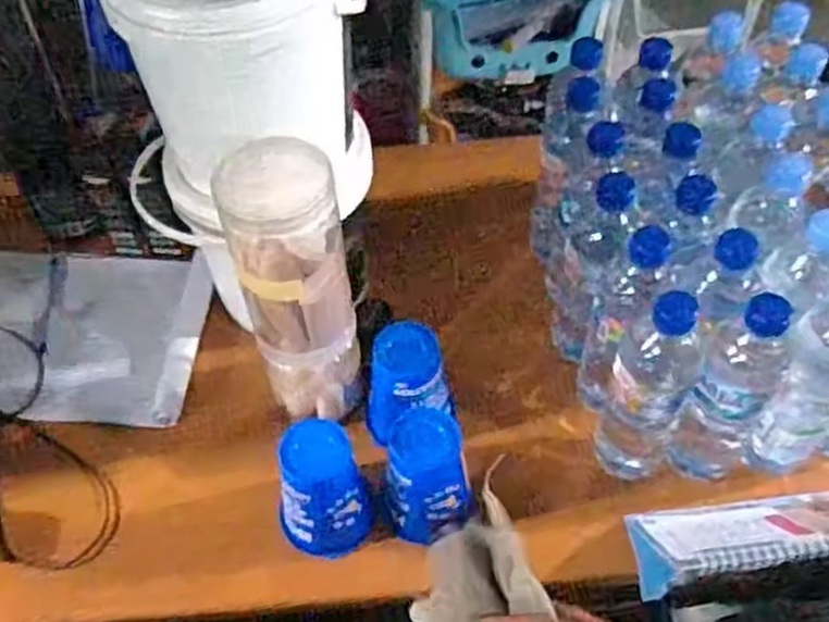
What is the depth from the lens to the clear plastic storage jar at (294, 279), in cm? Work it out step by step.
Edges: (260, 139), (331, 419)
Real size across the line of sight ≈ 24.3 cm
Size in pixels = √((331 − 260)² + (419 − 139)²) = 289 px
Focal length ≈ 800 px
Depth = focal length × real size / size in pixels = 800 × 24.3 / 289 = 67.3 cm
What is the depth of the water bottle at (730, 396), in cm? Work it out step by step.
Edges: (774, 294), (691, 476)
Real size across the line of sight ≈ 16.5 cm
Size in pixels = √((774 − 691)² + (476 − 294)²) = 200 px
Depth = focal length × real size / size in pixels = 800 × 16.5 / 200 = 66.0 cm
